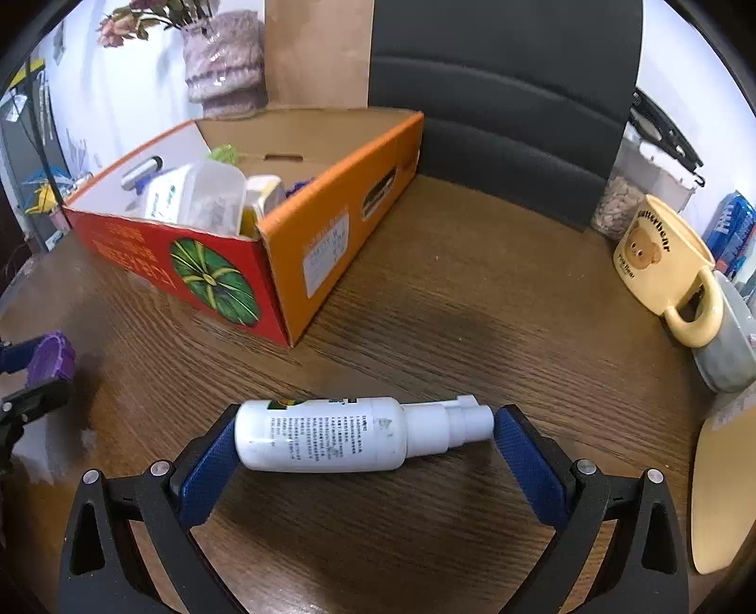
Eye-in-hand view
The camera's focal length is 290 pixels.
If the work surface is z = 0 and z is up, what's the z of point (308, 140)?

2.9 centimeters

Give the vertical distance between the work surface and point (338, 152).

1.8 centimeters

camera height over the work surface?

12.1 centimeters

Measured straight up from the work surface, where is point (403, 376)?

0.0 centimeters

